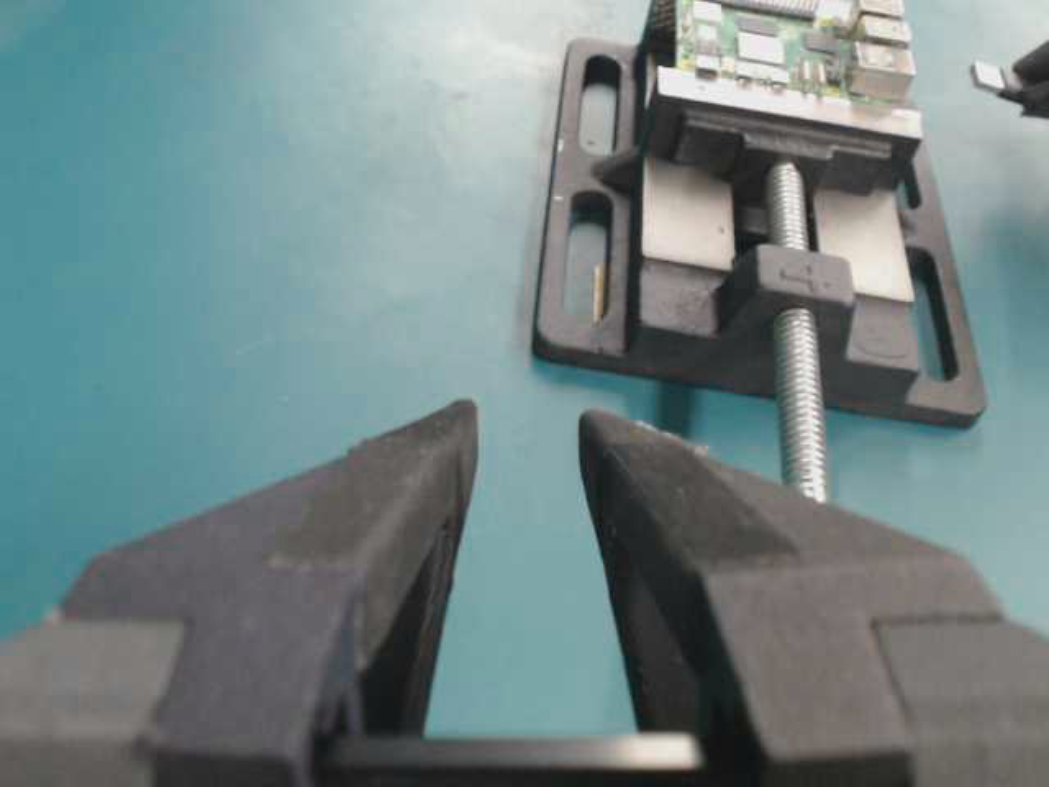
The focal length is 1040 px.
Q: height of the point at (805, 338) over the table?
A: About 0.046 m.
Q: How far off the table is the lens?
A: About 0.278 m.
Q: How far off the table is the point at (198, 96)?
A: About 0.000 m.
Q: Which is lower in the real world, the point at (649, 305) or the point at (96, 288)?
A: The point at (96, 288).
